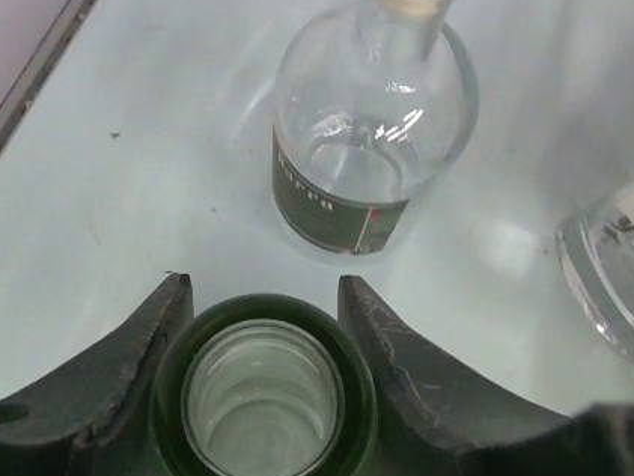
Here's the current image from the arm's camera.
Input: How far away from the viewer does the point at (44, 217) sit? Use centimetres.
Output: It's roughly 39.5 centimetres from the lens.
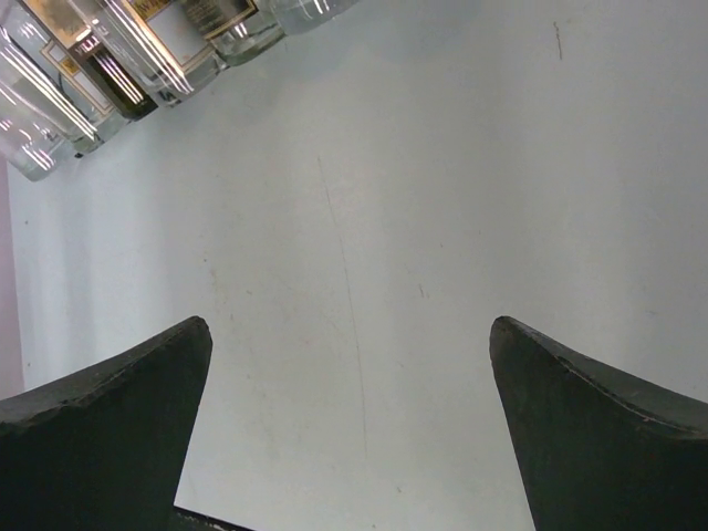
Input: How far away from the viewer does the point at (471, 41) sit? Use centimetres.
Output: It's roughly 33.9 centimetres from the lens.
